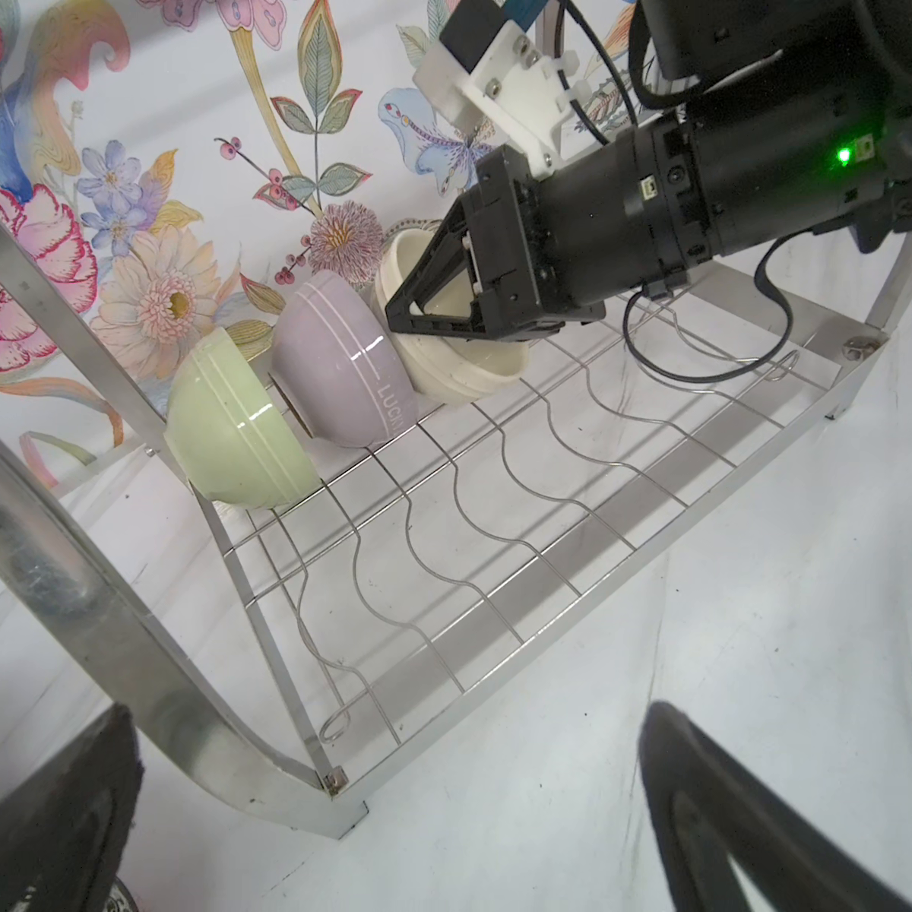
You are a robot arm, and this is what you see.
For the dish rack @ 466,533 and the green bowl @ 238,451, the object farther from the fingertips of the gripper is the dish rack.
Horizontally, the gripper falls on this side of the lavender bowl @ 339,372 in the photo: right
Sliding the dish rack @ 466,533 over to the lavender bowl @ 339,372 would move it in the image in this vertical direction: up.
